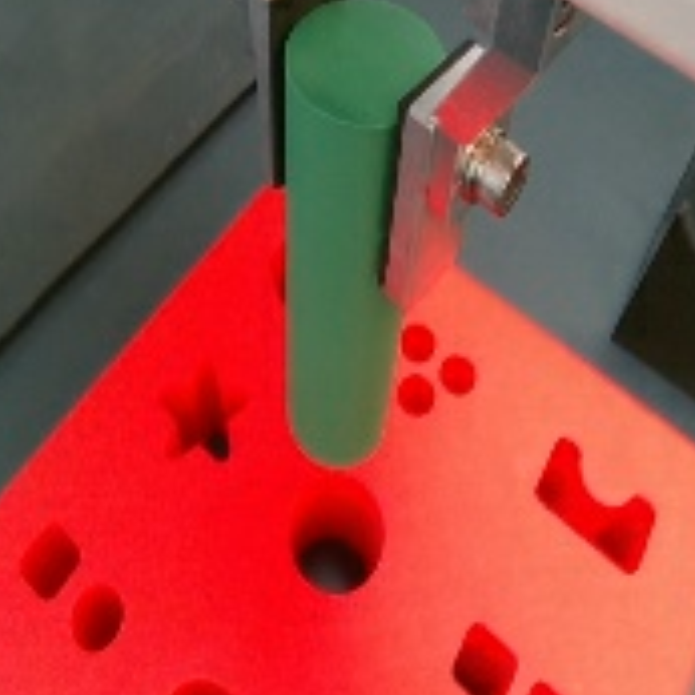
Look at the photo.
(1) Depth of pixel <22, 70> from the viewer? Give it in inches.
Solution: 12.3 in
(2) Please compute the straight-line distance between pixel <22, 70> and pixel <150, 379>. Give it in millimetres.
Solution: 156 mm
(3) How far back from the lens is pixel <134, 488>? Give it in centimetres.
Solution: 23.6 cm
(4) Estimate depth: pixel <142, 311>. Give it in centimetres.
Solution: 33.0 cm
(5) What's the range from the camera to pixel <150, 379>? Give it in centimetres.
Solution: 25.6 cm
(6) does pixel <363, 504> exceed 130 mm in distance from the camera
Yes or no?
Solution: Yes
